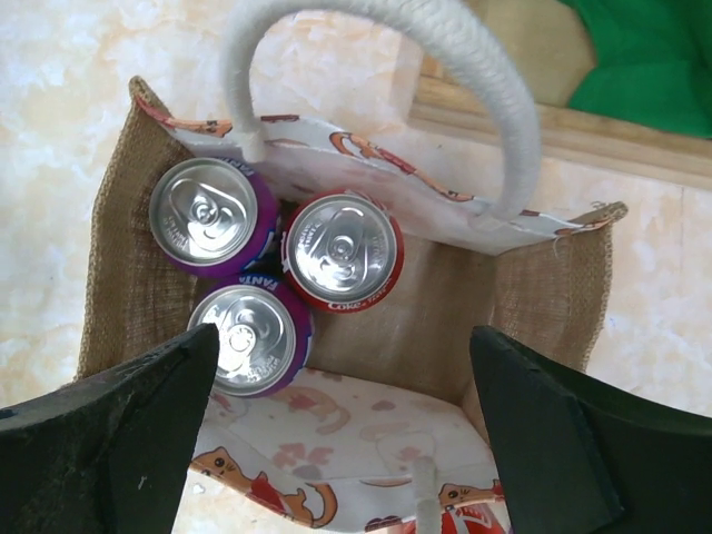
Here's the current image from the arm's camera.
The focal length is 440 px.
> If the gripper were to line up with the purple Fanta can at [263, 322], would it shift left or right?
left
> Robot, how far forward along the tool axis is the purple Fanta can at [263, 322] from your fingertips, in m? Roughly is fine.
0.04
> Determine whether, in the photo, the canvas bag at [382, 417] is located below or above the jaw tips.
Below
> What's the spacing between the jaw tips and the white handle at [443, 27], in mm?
98
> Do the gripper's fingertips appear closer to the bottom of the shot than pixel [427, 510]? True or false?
False
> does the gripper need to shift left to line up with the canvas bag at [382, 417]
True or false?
False
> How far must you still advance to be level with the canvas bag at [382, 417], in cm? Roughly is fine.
2
